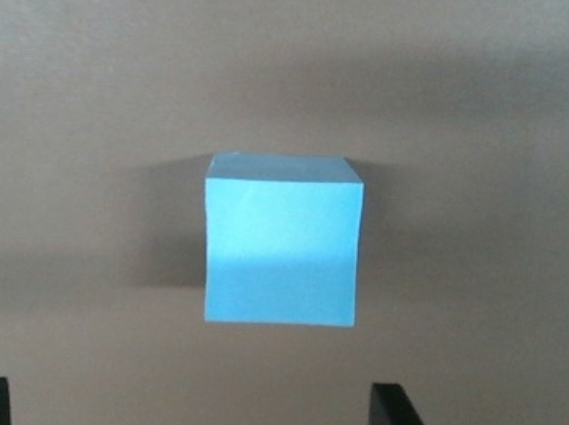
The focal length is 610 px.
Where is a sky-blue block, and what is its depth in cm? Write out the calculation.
Location: (281, 211)
Endpoints: (206, 236), (357, 242)
Size in pixels = √((357 − 206)² + (242 − 236)²) = 151 px
Physical size ≈ 5.8 cm
Depth = focal length × physical size / size in pixels = 610 × 5.8 / 151 = 23.4 cm
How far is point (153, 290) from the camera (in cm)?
30.6
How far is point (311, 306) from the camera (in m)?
0.241
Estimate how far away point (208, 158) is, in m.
0.291
